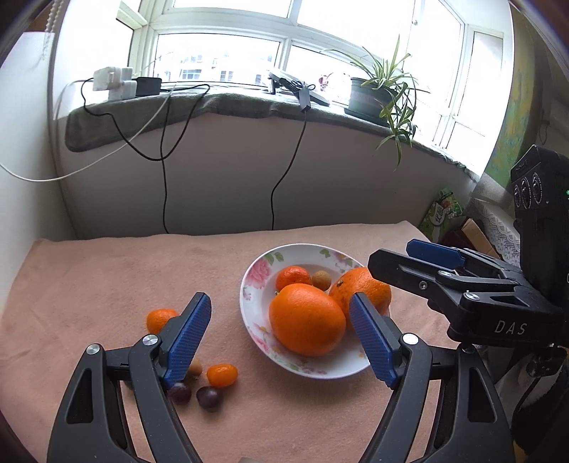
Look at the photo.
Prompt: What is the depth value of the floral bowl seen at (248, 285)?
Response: 23.1 cm

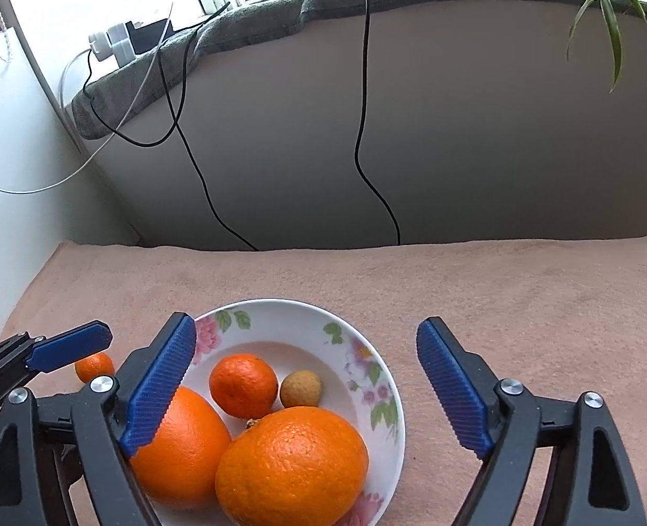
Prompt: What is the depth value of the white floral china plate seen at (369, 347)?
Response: 17.3 cm

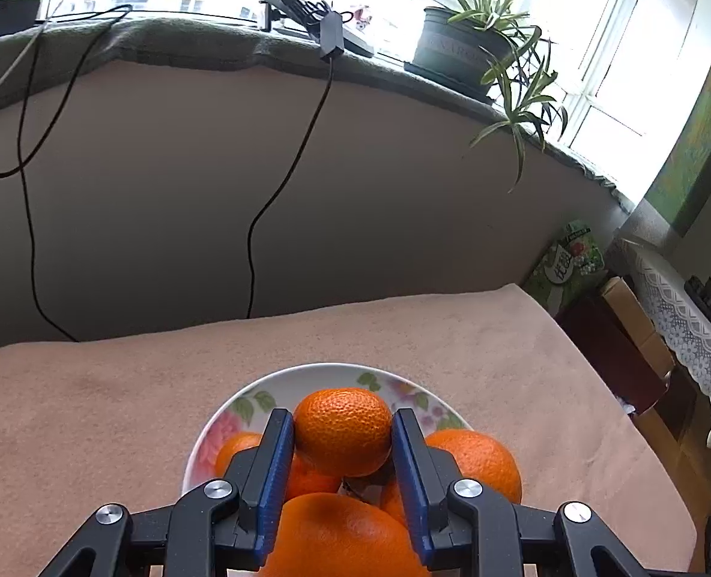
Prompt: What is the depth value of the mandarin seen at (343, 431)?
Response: 11.0 cm

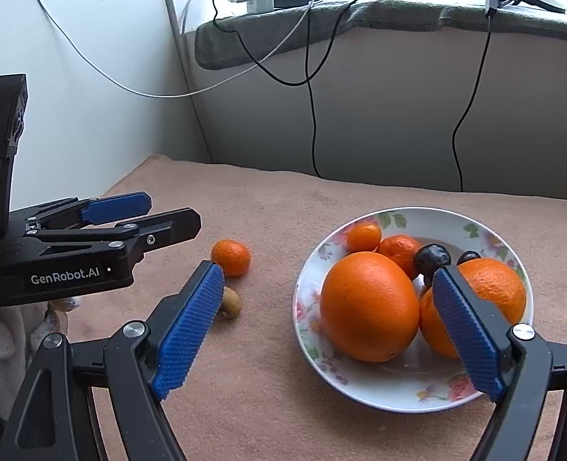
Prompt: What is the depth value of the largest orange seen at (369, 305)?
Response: 17.3 cm

